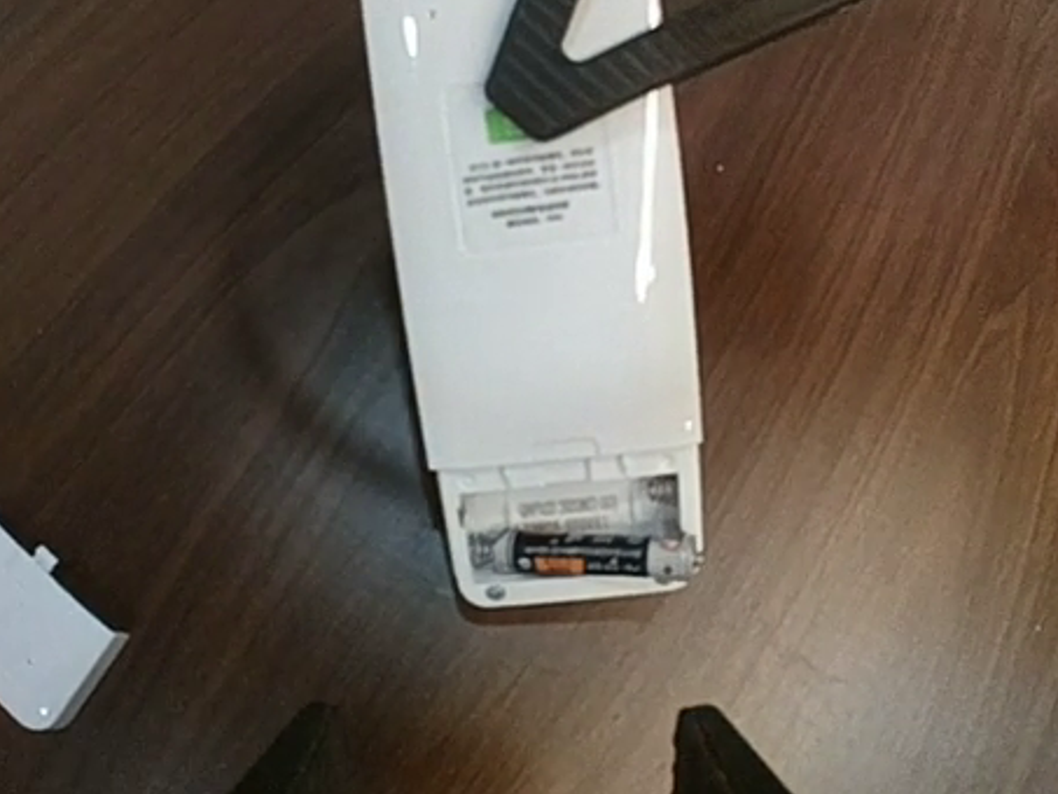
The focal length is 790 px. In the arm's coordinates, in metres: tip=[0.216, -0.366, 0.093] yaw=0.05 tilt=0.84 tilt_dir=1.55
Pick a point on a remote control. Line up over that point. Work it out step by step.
Remote control: pixel (543, 255)
Spot straight below the gripper: (481, 708)
Offset right in the image ≈ 0.007 m
Offset up in the image ≈ 0.081 m
Image right, in the arm's axes = (cos(yaw), sin(yaw)) = (cos(0.05), sin(0.05)) = (0.999, 0.050)
Image up, in the arm's axes = (-sin(yaw), cos(yaw)) = (-0.050, 0.999)
Move = offset right × image right + offset up × image up = 0.007 × (0.999, 0.050) + 0.081 × (-0.050, 0.999) = (0.003, 0.081) m
Goal = tip + move = (0.216, -0.366) + (0.003, 0.081) = (0.219, -0.285) m
Distance to move = √(0.003² + 0.081²) = 0.081 m
Lined up to begin with (within 0.02 m)? 0.081 ≥ 0.02, so no
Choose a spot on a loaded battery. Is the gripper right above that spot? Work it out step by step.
Loaded battery: pixel (587, 559)
Spot straight below the gripper: (481, 708)
Offset right in the image ≈ 0.020 m
Offset up in the image ≈ 0.032 m
Image right, in the arm's axes = (cos(yaw), sin(yaw)) = (cos(0.05), sin(0.05)) = (0.999, 0.050)
Image up, in the arm's axes = (-sin(yaw), cos(yaw)) = (-0.050, 0.999)
Move = offset right × image right + offset up × image up = 0.020 × (0.999, 0.050) + 0.032 × (-0.050, 0.999) = (0.018, 0.033) m
Goal = tip + move = (0.216, -0.366) + (0.018, 0.033) = (0.234, -0.333) m
Distance to move = √(0.018² + 0.033²) = 0.038 m
Lined up (within 0.02 m)? 0.038 ≥ 0.02, so no
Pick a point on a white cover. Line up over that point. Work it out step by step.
White cover: pixel (19, 613)
Spot straight below the gripper: (481, 708)
Offset right in the image ≈ -0.114 m
Offset up in the image ≈ 0.013 m
Image right, in the arm's axes = (cos(yaw), sin(yaw)) = (cos(0.05), sin(0.05)) = (0.999, 0.050)
Image up, in the arm's axes = (-sin(yaw), cos(yaw)) = (-0.050, 0.999)
Move = offset right × image right + offset up × image up = -0.114 × (0.999, 0.050) + 0.013 × (-0.050, 0.999) = (-0.115, 0.007) m
Goal = tip + move = (0.216, -0.366) + (-0.115, 0.007) = (0.101, -0.359) m
Distance to move = √((-0.115)² + 0.007²) = 0.115 m
Lined up to begin with (within 0.02 m)? 0.115 ≥ 0.02, so no
